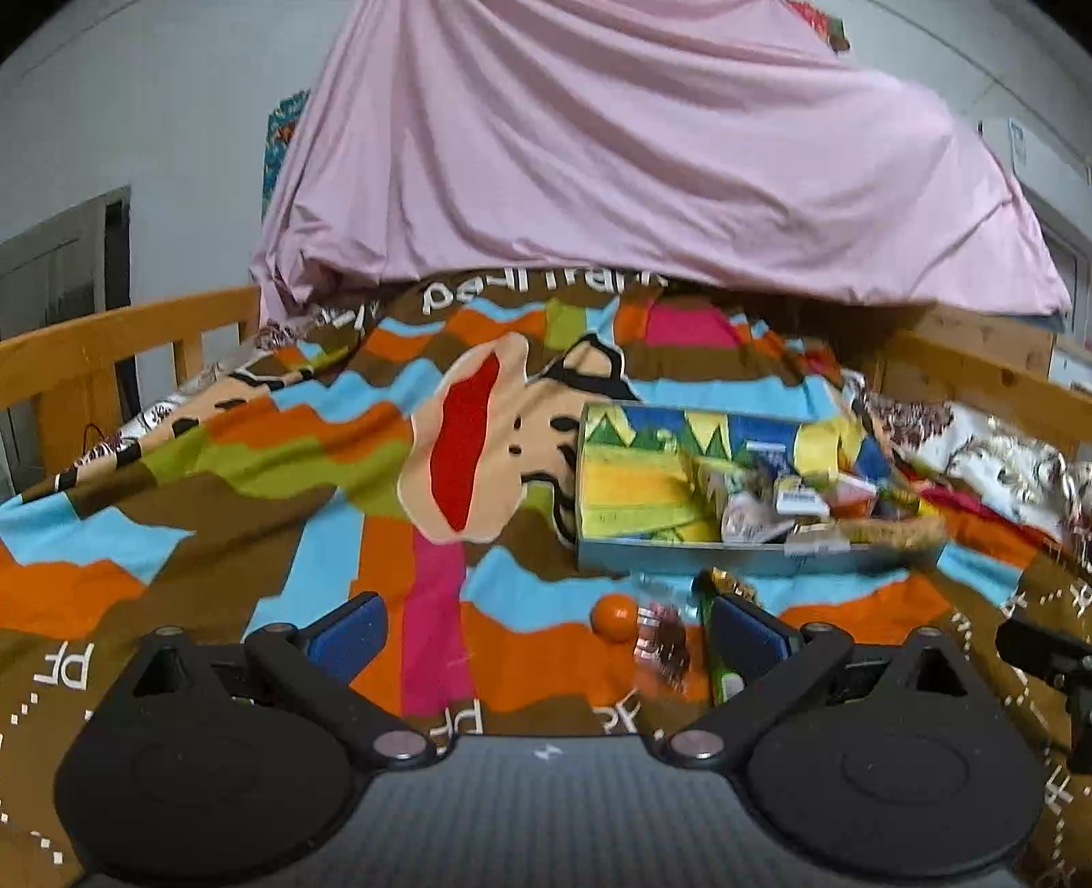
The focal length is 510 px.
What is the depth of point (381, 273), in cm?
82.2
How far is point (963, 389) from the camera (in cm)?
56.6
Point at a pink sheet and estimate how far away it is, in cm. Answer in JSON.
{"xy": [691, 140], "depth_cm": 68.8}
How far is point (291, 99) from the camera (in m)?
0.83
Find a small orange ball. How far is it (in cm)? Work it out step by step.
Position in the image: (615, 612)
Endpoints: (590, 618), (637, 618)
Span in the image = 637 − 590 = 47 px
Physical span ≈ 3.1 cm
Distance from the camera = focal length × physical span ÷ span in the image = 510 × 3.1 ÷ 47 = 33.6 cm
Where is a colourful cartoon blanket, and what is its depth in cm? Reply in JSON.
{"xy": [403, 464], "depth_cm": 41.7}
